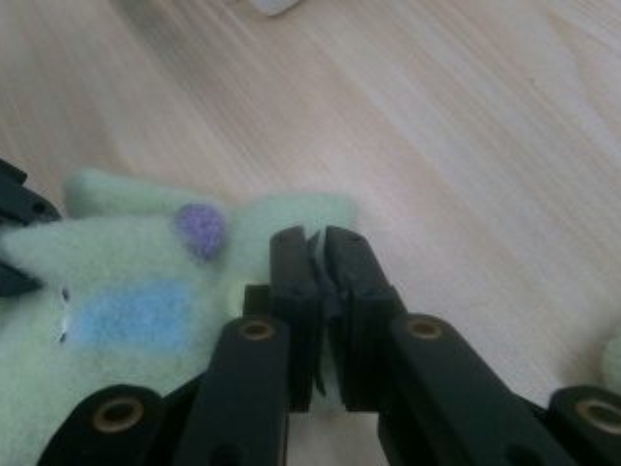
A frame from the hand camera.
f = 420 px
real distance the spot at pixel (581, 332) to the spot at pixel (534, 220) (cm): 3.2
the spot at pixel (385, 107) compared to the spot at pixel (511, 276), nearer: spot at pixel (511, 276)
depth of the spot at pixel (581, 332) (cm): 11.5
